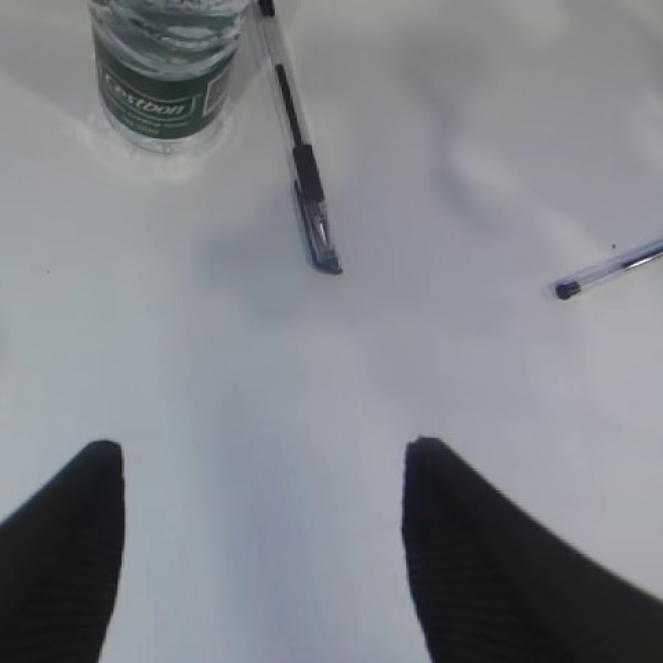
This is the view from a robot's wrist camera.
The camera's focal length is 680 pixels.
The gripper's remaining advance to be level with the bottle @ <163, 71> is 17.1 cm.
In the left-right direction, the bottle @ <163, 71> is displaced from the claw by 3.7 cm left.
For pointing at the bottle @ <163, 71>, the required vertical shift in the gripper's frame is up.
